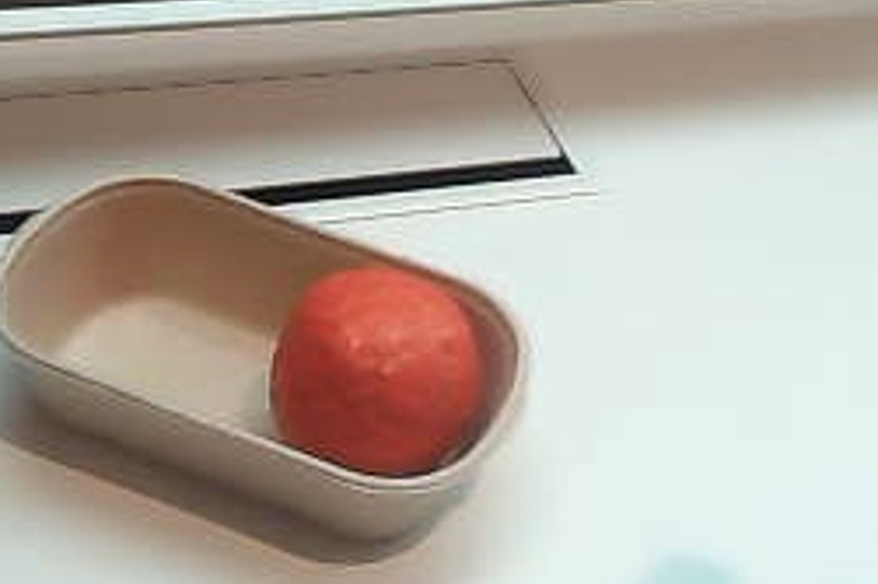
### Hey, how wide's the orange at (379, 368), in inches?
2.8

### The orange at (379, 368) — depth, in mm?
521

